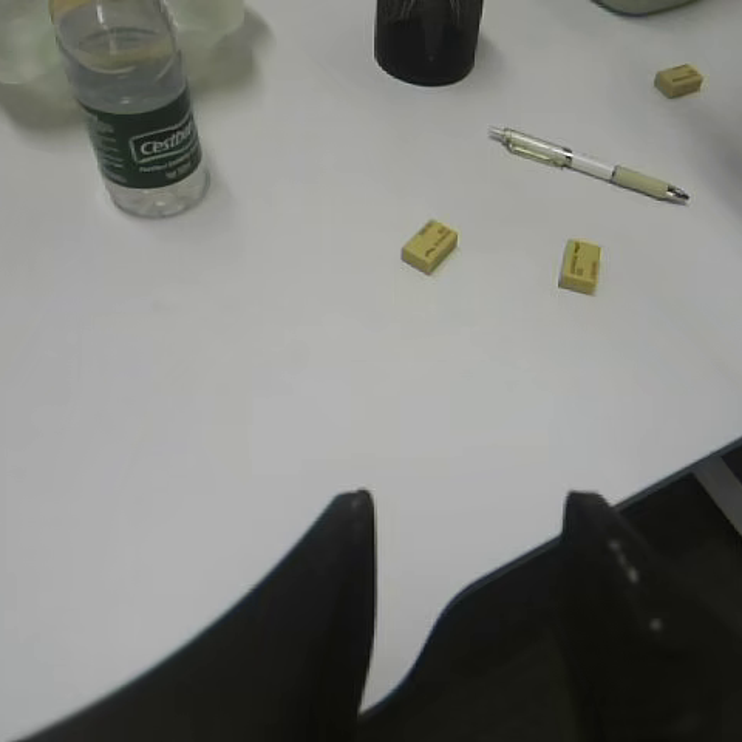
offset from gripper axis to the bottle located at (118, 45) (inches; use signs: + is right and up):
[-6.6, 3.0]
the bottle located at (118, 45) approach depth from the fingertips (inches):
12.0
